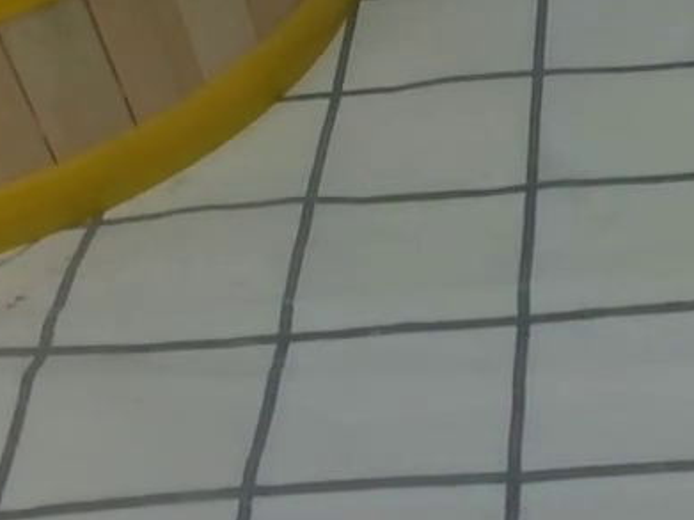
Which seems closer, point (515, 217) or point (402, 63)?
point (515, 217)

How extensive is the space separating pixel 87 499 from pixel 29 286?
2.61 inches

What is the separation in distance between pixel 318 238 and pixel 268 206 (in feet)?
0.059

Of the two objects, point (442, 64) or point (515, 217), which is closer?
point (515, 217)

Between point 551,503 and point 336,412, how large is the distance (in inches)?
1.95

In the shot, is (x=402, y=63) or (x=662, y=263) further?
(x=402, y=63)

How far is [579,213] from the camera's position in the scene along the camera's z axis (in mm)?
320

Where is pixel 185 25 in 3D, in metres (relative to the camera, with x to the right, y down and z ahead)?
(-0.034, -0.051, 0.358)

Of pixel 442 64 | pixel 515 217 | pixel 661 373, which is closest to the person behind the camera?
pixel 661 373

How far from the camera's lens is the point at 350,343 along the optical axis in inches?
12.33

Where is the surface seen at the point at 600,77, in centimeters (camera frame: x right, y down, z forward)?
(5.6, -4.1, 35.3)

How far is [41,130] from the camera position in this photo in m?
0.352

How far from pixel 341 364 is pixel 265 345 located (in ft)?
0.062

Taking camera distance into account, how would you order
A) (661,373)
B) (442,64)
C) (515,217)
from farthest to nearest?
(442,64) → (515,217) → (661,373)

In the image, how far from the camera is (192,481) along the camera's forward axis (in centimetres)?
30.0

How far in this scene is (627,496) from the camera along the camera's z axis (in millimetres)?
266

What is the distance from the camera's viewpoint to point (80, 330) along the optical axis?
34.1 centimetres

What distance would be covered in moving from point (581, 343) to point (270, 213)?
0.086 m

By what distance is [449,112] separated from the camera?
357mm

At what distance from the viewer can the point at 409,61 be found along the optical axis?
38.3cm

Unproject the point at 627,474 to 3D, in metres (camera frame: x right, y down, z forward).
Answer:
(0.047, 0.036, 0.269)

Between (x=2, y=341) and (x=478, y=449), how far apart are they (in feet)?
0.366

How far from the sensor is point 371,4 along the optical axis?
1.340 ft
